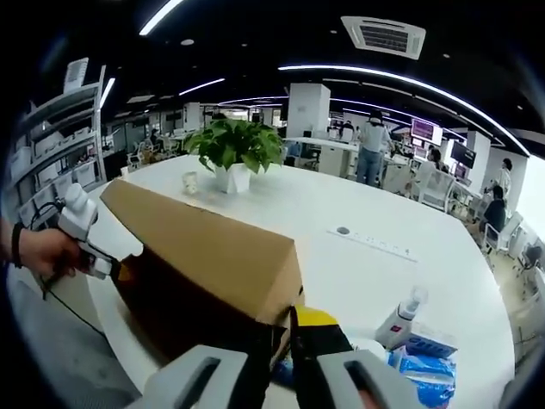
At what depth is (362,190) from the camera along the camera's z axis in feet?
2.808

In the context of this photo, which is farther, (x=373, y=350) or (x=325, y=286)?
(x=325, y=286)

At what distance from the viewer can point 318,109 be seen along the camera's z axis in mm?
4753

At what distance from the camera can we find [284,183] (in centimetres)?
86.8

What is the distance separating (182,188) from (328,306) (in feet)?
2.555

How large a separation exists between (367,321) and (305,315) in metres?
0.251

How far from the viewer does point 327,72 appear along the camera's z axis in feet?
12.743

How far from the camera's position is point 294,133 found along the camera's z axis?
529.7cm

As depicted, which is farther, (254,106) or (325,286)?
(254,106)

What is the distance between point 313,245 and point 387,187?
9.698 ft

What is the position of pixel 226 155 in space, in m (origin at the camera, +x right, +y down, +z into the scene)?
(-0.149, -0.158, 0.555)

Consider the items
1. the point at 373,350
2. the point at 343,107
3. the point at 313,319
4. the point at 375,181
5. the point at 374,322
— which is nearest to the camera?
the point at 313,319

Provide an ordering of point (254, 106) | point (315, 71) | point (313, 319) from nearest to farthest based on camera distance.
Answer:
1. point (313, 319)
2. point (315, 71)
3. point (254, 106)

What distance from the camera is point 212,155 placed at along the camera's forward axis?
2.074 feet

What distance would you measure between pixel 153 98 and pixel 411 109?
8568 mm

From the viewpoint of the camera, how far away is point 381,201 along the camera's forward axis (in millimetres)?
738

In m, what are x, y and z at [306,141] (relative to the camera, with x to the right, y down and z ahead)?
(0.635, -1.226, 3.333)

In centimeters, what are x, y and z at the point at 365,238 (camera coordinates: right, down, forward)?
(26.8, 9.6, 46.9)

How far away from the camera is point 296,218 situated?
1.844 feet

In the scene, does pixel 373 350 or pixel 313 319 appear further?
pixel 373 350

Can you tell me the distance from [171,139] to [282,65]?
136.04 inches

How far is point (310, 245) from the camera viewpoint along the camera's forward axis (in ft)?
1.436

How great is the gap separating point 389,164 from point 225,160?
294.6cm
